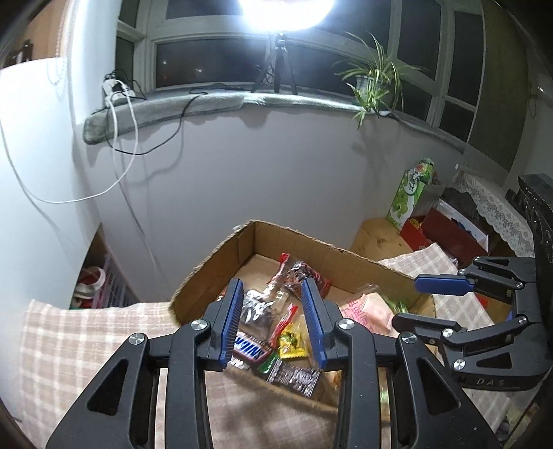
Which one is less deep in the scene, the surface at (249,163) or the surface at (389,225)? Tell me briefly. -> The surface at (249,163), by the look of it.
Tell me the distance from the viewpoint to the surface at (208,213). Tell me briefly. -> I'd say 0.608 m.
Out of the surface at (385,207) and the surface at (159,161), which is closer in? Tell me briefly. -> Closer: the surface at (159,161)
how far is it the surface at (208,213) to the surface at (389,225)
Tell me briefly. -> ~0.724 m
Depth to the surface at (364,178), please. Tell me briefly. -> It's roughly 0.683 m from the lens.
